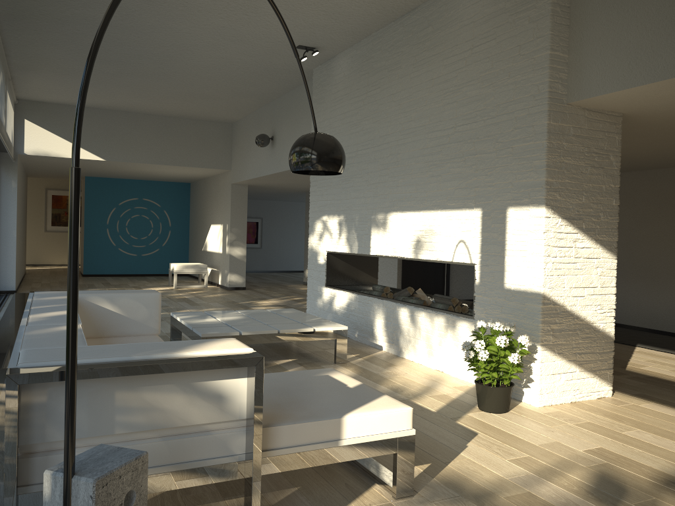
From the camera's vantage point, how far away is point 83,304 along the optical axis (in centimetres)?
366

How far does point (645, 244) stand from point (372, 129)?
12.4 feet

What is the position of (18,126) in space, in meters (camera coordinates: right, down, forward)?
(-5.00, -1.87, 9.14)

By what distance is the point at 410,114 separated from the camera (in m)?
5.09

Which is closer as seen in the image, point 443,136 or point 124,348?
point 124,348

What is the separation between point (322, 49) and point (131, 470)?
547cm

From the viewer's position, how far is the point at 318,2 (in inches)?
197

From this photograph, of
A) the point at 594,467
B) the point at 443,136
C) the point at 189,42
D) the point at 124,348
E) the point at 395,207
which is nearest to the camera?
the point at 124,348

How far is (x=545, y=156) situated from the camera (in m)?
3.71

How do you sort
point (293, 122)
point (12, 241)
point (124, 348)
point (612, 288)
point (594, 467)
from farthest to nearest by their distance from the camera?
point (12, 241)
point (293, 122)
point (612, 288)
point (594, 467)
point (124, 348)

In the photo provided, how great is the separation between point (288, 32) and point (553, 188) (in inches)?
82.5

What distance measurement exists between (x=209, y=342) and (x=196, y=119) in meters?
8.83

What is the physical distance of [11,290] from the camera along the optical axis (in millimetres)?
9163

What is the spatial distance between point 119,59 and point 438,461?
19.7ft

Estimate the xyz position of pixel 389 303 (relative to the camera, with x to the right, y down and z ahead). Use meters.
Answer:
(0.48, 0.53, 5.35)

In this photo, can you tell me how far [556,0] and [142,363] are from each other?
334 centimetres

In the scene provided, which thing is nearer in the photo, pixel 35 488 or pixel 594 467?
pixel 35 488

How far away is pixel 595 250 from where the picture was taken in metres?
3.92

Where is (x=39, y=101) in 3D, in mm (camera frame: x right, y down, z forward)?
(-4694, -2278, 9220)

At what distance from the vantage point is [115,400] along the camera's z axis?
1.87 m

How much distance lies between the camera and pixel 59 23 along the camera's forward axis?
5.69 meters

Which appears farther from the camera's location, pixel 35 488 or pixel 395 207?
pixel 395 207

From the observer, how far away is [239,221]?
35.3ft
